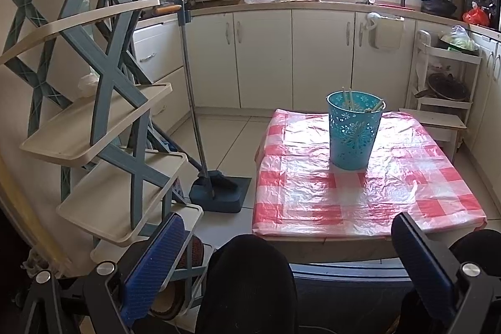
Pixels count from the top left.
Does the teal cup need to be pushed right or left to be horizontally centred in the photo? left
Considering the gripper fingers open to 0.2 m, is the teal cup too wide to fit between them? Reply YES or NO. NO
